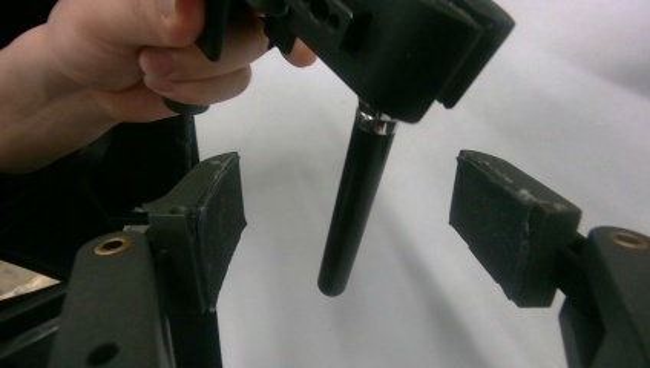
What's the distance from my viewpoint to the spot at [417, 75]? No need to be exact. Tell me briefly.
Answer: Looks like 0.06 metres.
How far is the spot at [316, 86] from where the picture was taken? No need to be exact. Tell me briefly.
Answer: I'd say 0.33 metres.
Is the spot at [488, 160] located more distant from the camera compared to the spot at [187, 243]?
Answer: Yes.
Which one's further back, the spot at [517, 143] or the spot at [365, 100]? Tell me briefly.
Answer: the spot at [517, 143]
Compute the depth of the spot at [362, 114] in camera coordinates. No need to be exact. Tell me briefly.
Answer: Estimated at 0.09 metres.
So how far is the spot at [488, 160] from the spot at [365, 100]? No need to be exact. Tell me briefly.
Answer: Looks like 0.05 metres.
